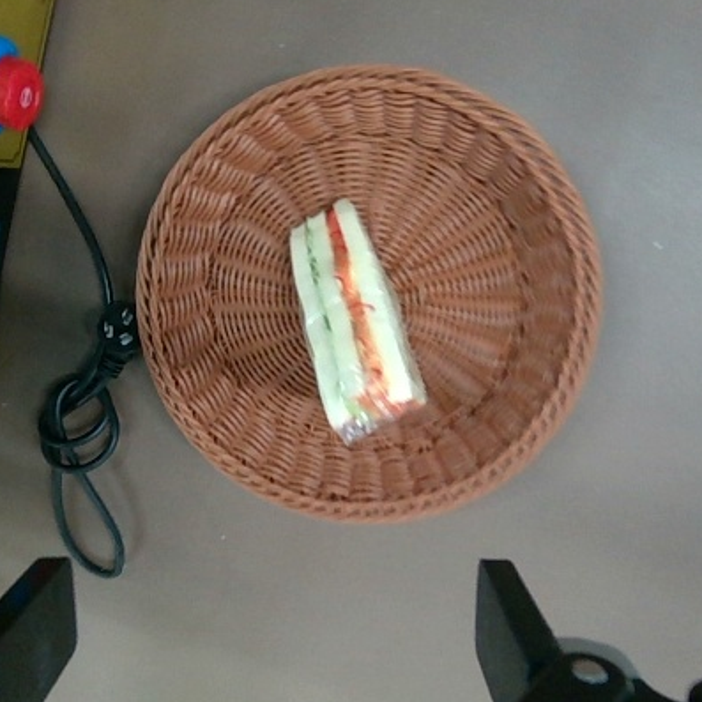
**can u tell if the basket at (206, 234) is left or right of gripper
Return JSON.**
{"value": "left"}

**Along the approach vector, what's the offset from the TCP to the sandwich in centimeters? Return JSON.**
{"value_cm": 23.7}

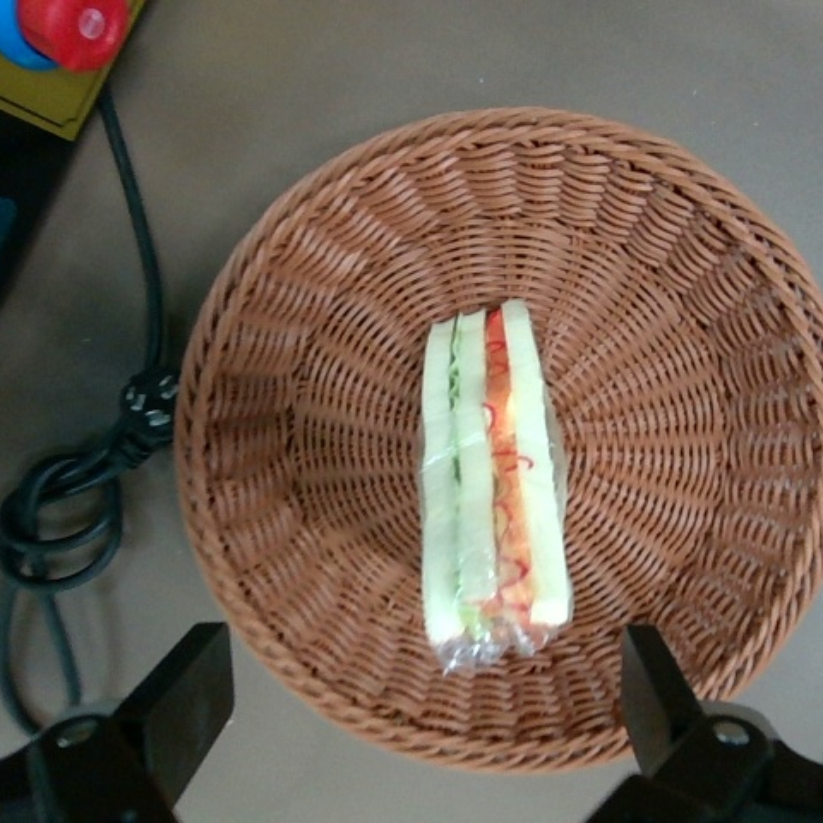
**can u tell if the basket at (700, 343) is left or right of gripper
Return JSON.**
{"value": "right"}

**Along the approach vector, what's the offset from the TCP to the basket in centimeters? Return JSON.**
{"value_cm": 16.4}

